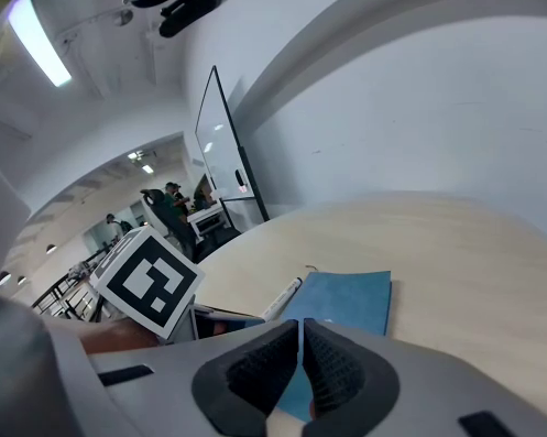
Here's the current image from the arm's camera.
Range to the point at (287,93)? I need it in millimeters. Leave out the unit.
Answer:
913
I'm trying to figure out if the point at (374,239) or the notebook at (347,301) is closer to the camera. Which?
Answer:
notebook at (347,301)
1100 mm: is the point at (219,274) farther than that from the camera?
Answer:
No.
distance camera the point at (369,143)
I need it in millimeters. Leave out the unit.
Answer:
639
